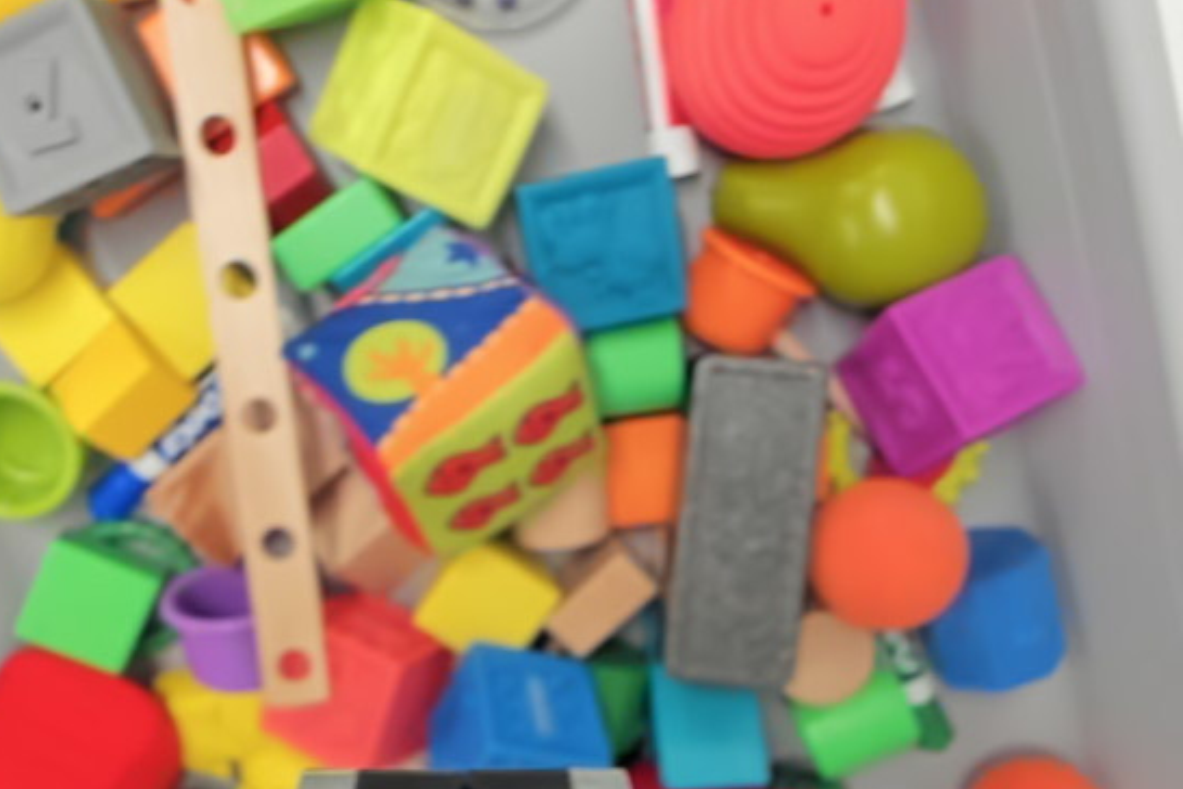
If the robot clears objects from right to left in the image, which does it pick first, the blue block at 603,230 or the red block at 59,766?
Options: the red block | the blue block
the blue block
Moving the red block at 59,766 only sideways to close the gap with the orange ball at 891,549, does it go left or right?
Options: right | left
right
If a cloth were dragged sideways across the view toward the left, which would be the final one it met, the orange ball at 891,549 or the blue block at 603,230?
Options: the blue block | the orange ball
the blue block
